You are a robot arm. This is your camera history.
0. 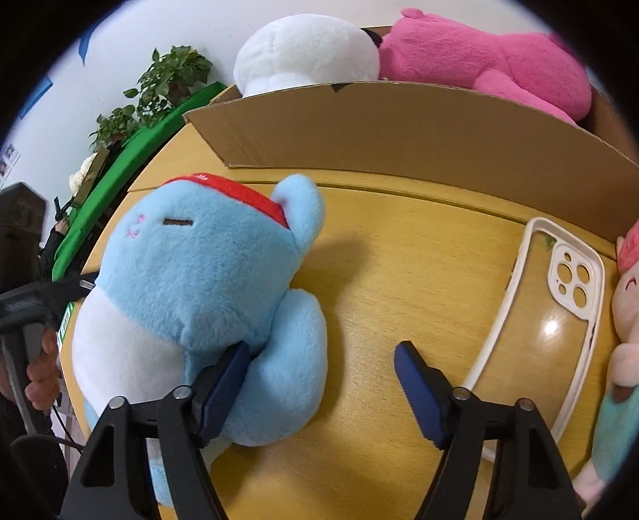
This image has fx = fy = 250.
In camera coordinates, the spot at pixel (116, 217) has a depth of 38 cm.
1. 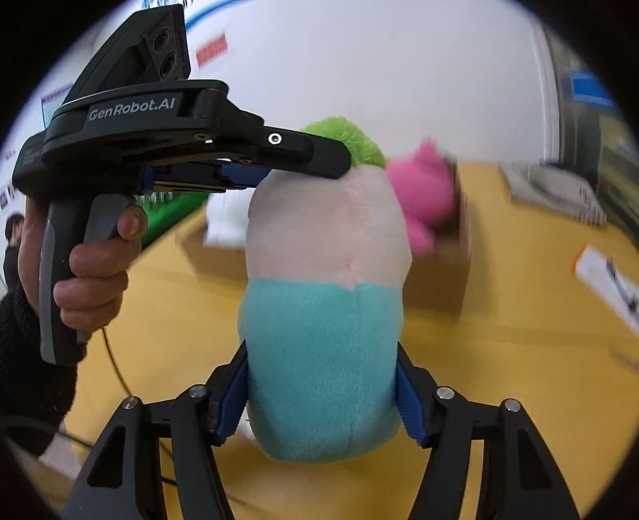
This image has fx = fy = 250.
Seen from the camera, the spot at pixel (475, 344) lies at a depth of 21 cm.
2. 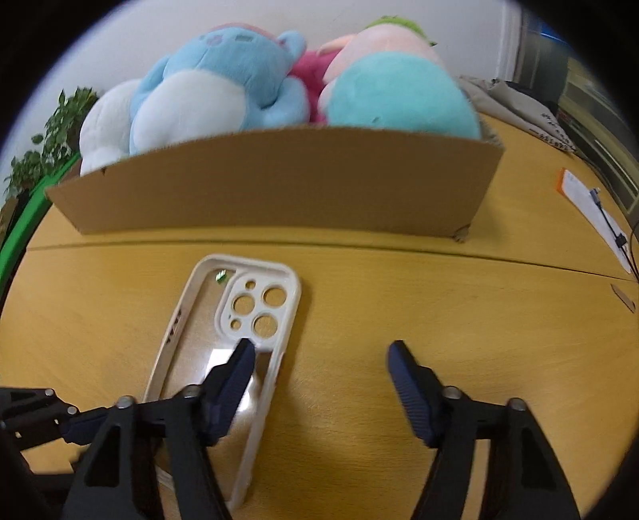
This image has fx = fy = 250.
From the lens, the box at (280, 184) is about 14 cm away.
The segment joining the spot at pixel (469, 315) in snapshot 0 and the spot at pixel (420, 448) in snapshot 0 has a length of 8 cm.
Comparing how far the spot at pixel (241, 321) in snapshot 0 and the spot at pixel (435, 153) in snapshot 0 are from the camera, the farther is the spot at pixel (435, 153) in snapshot 0.
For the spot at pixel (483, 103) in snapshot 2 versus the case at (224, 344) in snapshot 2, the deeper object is the spot at pixel (483, 103) in snapshot 2.
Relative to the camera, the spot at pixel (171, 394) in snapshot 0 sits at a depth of 7 cm.
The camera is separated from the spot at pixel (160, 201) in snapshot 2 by 15 cm.
